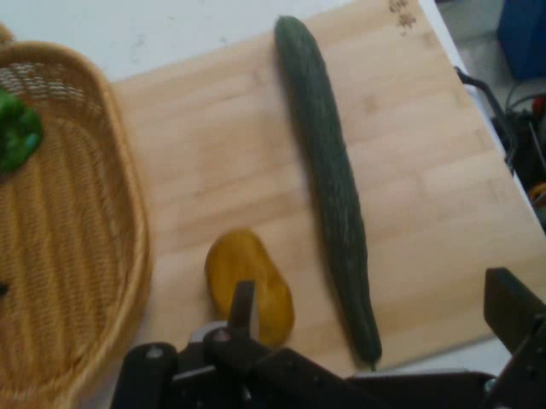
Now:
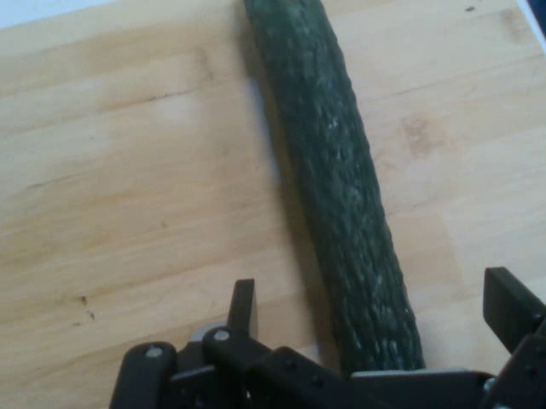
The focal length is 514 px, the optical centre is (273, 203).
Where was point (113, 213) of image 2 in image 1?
[211, 153]
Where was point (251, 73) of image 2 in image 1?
[280, 80]
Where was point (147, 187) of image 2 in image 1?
[227, 140]
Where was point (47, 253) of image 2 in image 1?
[180, 173]
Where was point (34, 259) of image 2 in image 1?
[175, 176]
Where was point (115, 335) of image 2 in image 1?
[213, 207]
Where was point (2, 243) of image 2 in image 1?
[160, 170]
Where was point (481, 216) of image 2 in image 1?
[402, 141]
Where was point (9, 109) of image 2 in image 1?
[160, 109]
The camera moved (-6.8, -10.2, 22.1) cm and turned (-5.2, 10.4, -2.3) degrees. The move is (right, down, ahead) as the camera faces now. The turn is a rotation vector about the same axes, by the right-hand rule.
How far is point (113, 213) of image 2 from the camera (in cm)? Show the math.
Same point in image 1: (211, 153)
Lens distortion: small
Without the rotation = (211, 153) rotated by (5.2, -10.4, 2.3) degrees = (115, 98)
Parallax in y = 98 - 213 = -115 px
Pixels from centre = 98 - 203 = -105 px
Depth = (focal length × move down - pixels from centre × move ahead) / parallax = (514 × (-10.2) - (-105) × 22.1) / (-115) = (-5242.8 - (-2320.5)) / (-115) = -2922.3 / (-115) = 25.4 cm
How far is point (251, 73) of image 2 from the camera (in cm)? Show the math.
Same point in image 1: (280, 80)
Lens distortion: small
Without the rotation = (280, 80) rotated by (5.2, -10.4, 2.3) degrees = (191, 26)
Parallax in x = 191 - 251 = -60 px
Pixels from centre = 191 - 273 = -82 px
Depth = (focal length × move right - pixels from centre × move ahead) / parallax = (514 × (-6.8) - (-82) × 22.1) / (-60) = (-3495.2 - (-1812.2)) / (-60) = -1683 / (-60) = 28.1 cm
